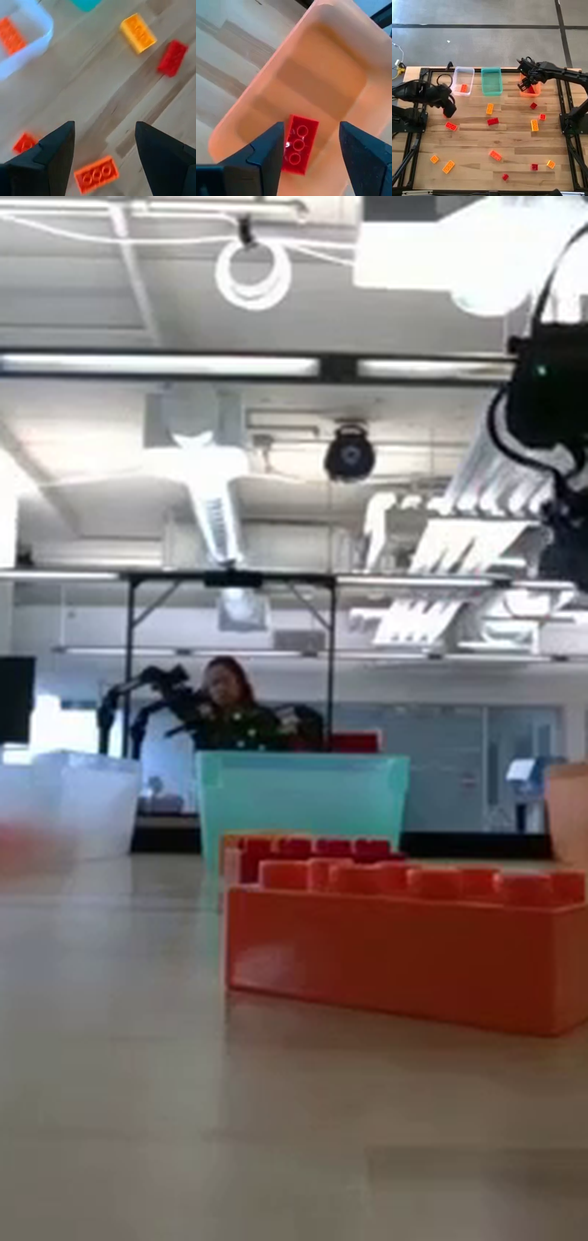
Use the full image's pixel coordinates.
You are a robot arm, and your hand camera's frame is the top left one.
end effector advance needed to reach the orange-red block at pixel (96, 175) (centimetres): 11.9
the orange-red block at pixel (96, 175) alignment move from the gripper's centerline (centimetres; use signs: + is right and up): (-0.3, -14.7)
